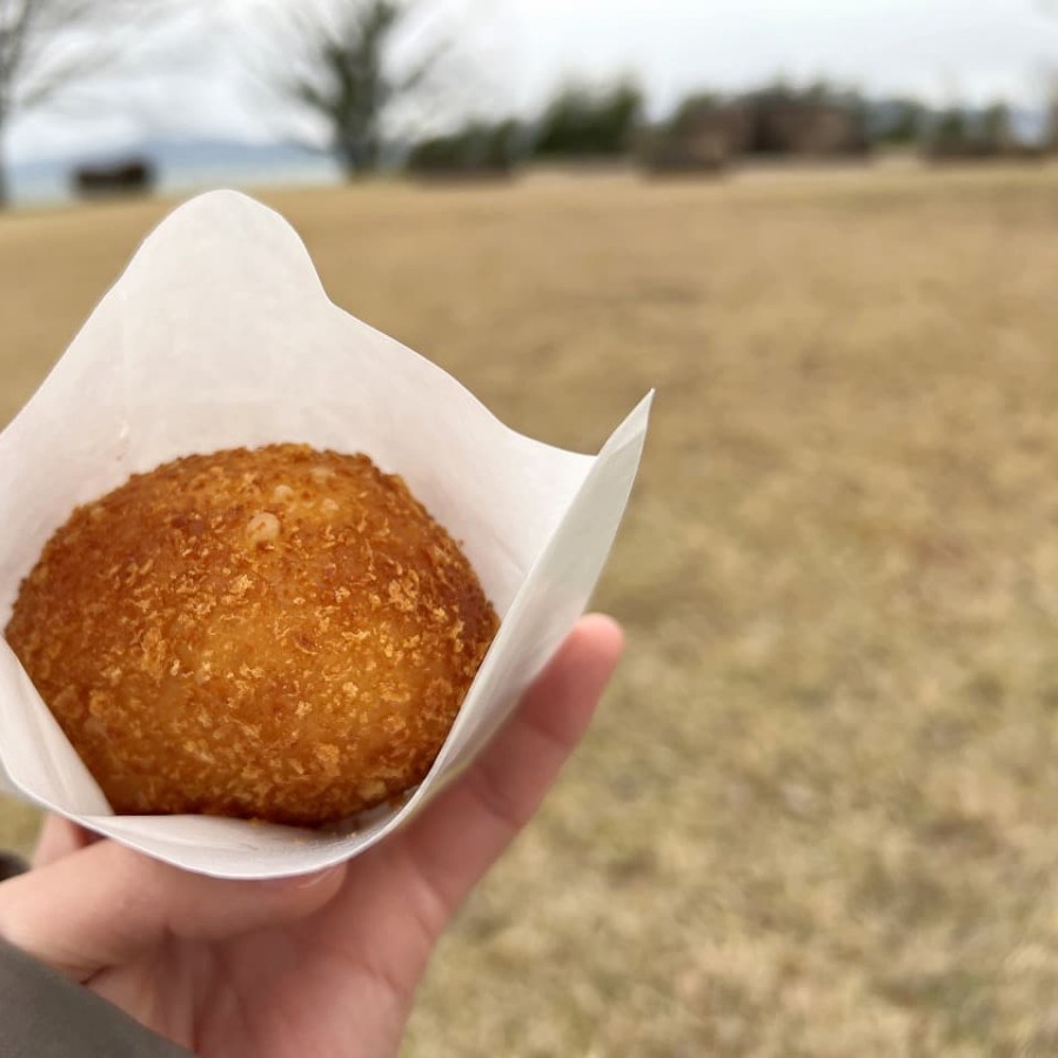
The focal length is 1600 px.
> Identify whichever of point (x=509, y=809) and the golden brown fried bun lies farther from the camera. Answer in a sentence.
Out of point (x=509, y=809) and the golden brown fried bun, the one further from the camera is point (x=509, y=809).
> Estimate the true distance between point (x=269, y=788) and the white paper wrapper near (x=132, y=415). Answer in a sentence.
The actual distance between point (x=269, y=788) and the white paper wrapper near (x=132, y=415) is close to 7.7 cm.
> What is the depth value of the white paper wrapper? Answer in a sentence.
Looking through the camera, the white paper wrapper is about 29.7 cm away.
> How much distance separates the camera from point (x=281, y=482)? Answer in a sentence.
The distance from the camera to point (x=281, y=482) is 27.9 cm.
